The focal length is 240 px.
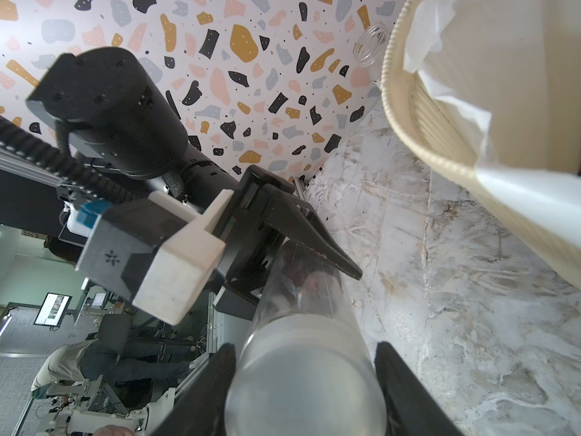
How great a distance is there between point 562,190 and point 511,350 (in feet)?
1.020

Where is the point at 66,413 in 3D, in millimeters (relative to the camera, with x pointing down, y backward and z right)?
(556, -794, -679)

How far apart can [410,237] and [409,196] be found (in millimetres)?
72

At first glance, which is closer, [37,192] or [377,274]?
[377,274]

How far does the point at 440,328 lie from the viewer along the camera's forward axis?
319mm

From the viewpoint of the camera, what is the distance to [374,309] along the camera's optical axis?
40.6 cm

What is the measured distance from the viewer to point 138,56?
52.5 cm

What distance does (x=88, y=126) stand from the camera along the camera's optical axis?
0.138 meters

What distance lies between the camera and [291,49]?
21.90 inches

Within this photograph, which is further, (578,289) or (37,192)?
(37,192)

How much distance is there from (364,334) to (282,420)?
38.3cm

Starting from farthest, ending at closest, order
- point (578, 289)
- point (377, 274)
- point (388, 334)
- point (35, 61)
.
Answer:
1. point (35, 61)
2. point (377, 274)
3. point (388, 334)
4. point (578, 289)

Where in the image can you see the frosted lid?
(304, 381)

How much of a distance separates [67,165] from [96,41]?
0.565 meters

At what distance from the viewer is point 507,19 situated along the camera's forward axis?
5.05 inches

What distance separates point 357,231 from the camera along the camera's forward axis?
494 mm

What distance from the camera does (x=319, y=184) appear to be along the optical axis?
655mm

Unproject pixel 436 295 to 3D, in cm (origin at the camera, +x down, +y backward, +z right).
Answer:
(10.3, -33.6, 20.9)
